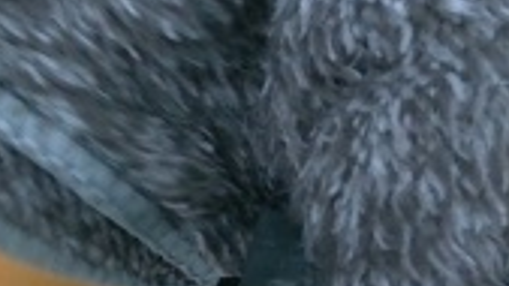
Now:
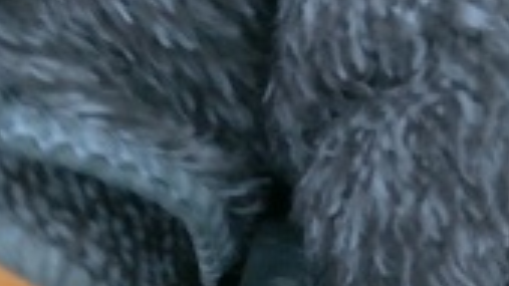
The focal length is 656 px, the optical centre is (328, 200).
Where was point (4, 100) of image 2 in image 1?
moved
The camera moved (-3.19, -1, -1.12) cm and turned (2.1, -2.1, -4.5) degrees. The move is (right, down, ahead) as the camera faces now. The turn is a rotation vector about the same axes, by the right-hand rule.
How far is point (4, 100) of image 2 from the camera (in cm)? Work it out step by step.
In image 1: it moved, so can't triangulate
Depth by eye ≈ 8.0 cm
